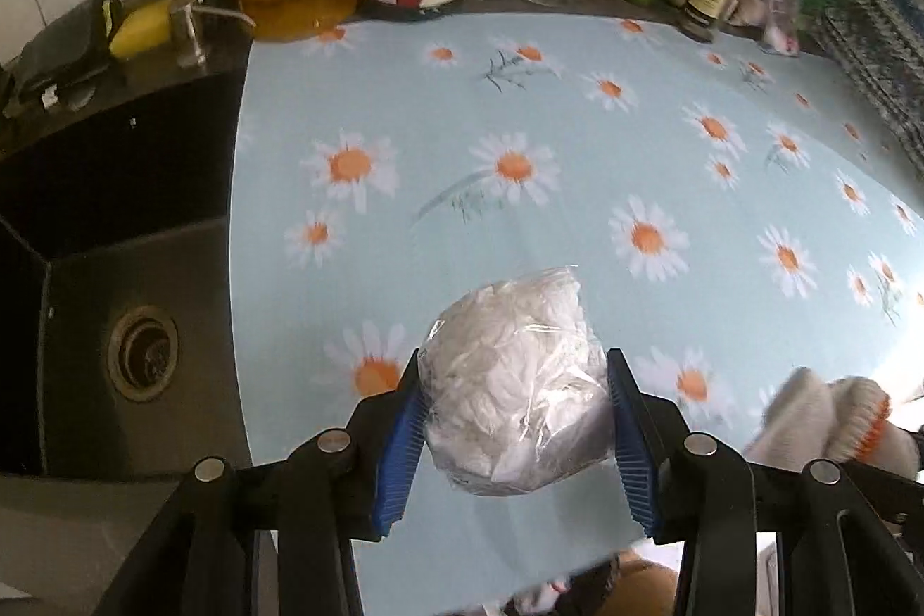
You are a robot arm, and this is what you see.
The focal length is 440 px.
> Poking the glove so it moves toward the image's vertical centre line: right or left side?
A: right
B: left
A
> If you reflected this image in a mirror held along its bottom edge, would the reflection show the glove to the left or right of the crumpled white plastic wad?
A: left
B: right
B
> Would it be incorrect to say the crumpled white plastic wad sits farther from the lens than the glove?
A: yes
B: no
A
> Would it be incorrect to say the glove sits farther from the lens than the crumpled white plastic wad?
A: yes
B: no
B
